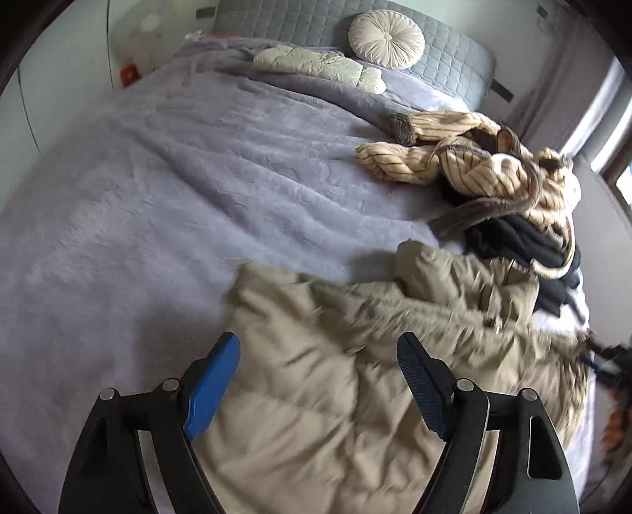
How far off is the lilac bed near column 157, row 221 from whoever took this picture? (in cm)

29.3

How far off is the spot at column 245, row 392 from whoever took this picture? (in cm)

17.7

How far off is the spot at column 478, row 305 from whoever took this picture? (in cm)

25.7

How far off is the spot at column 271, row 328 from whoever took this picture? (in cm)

20.7

